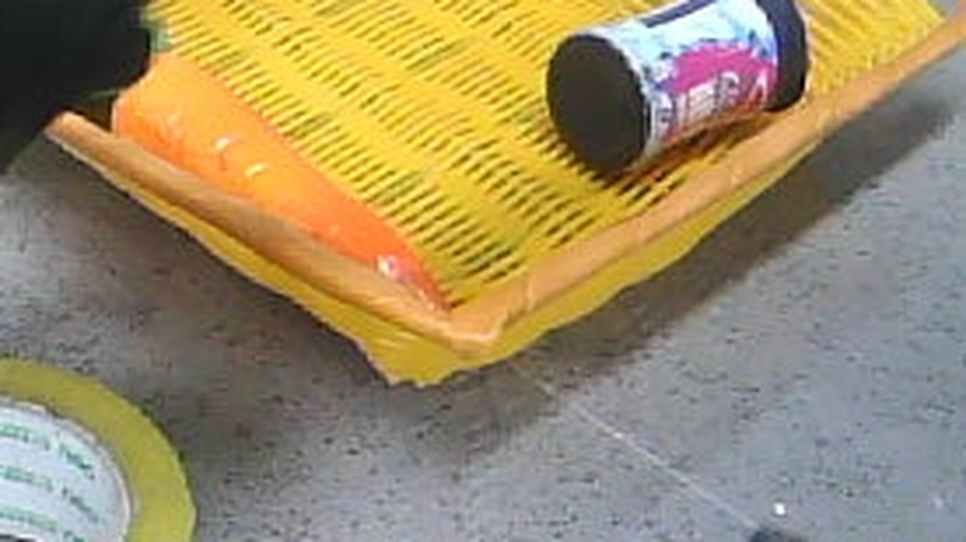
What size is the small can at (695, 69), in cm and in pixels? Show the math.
Real size ≈ 8.9 cm
Edges: (555, 122), (807, 27)
Size in the image = √((807 - 555)² + (122 - 27)²) = 269 px
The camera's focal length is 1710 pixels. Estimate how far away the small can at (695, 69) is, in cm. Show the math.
Depth = focal length · real size / size in the image = 1710 · 8.9 / 269 = 56.6 cm
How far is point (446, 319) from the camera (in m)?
0.41
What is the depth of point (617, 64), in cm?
54.4
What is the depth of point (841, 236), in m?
0.56
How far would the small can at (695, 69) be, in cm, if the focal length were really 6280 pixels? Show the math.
Depth = focal length · real size / size in the image = 6280 · 8.9 / 269 = 207.8 cm
